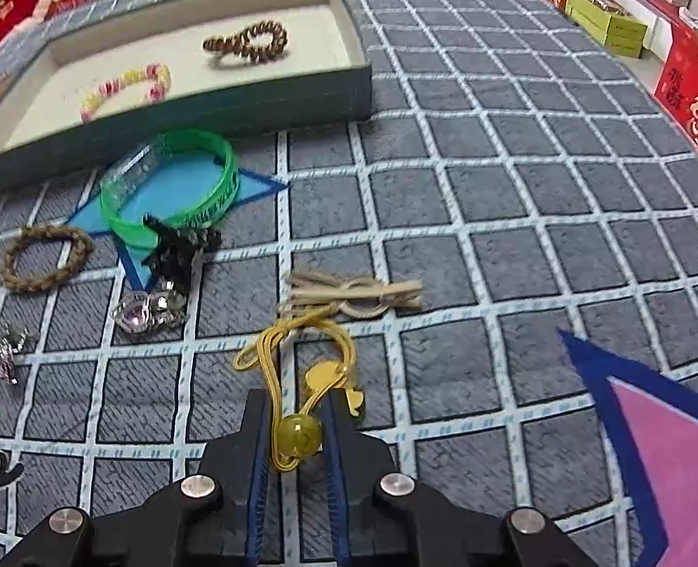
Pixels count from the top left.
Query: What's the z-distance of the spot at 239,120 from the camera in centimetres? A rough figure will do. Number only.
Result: 22
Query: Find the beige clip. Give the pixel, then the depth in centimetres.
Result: 354,297, 17cm
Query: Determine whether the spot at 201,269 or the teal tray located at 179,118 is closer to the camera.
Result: spot at 201,269
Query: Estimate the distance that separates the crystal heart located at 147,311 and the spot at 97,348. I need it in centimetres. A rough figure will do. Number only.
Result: 3
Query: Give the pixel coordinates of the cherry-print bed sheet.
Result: Cherry-print bed sheet not visible
